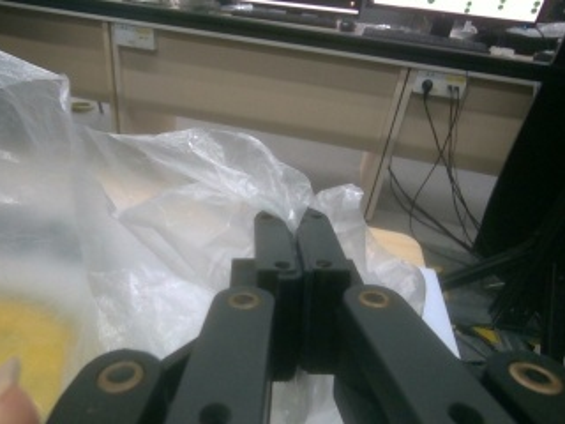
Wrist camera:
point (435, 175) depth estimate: 180.4 centimeters
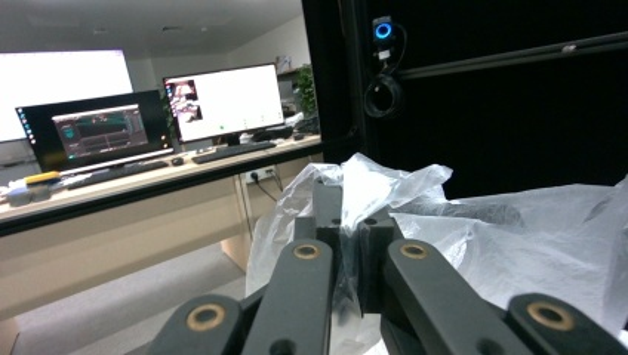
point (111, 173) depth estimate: 159.3 centimeters
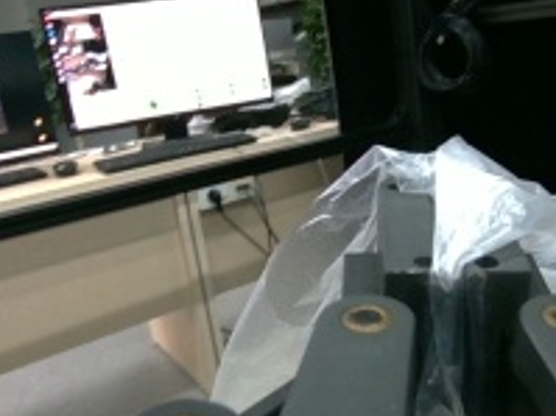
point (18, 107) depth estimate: 184.5 centimeters
